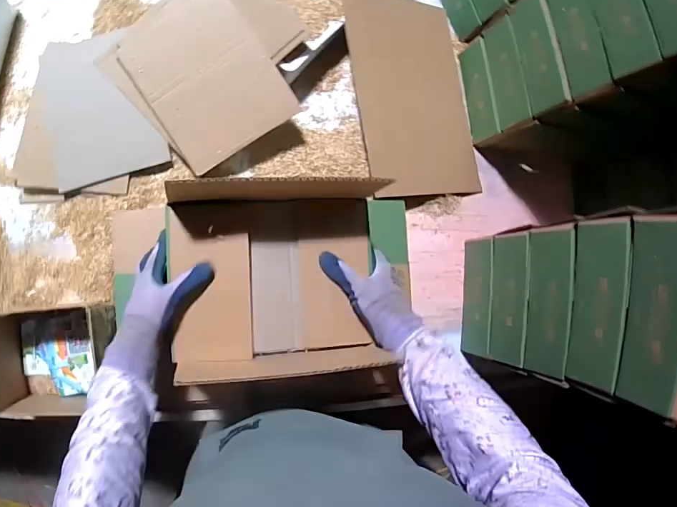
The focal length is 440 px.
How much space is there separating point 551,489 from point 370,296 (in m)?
0.301

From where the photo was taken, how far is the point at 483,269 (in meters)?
0.699

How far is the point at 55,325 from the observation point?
1.752ft

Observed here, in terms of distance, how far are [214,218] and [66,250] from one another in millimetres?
276

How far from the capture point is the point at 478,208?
77.5 centimetres

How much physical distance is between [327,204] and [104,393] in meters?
0.337

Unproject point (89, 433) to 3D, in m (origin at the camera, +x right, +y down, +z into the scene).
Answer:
(-0.234, 0.171, 0.344)

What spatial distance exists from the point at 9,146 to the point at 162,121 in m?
0.272

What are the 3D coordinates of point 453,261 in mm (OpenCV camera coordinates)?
(203, 12, 753)

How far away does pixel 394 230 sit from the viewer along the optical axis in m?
0.671

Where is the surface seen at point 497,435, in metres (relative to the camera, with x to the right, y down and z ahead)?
(0.159, 0.170, 0.379)

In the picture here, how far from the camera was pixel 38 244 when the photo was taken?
1.832 feet

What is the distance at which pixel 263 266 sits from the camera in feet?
1.692

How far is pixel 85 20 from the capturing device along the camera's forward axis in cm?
59.3

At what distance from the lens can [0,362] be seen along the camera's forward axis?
0.442 meters

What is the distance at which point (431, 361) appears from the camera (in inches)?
18.02

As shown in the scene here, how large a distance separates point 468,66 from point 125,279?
701 mm
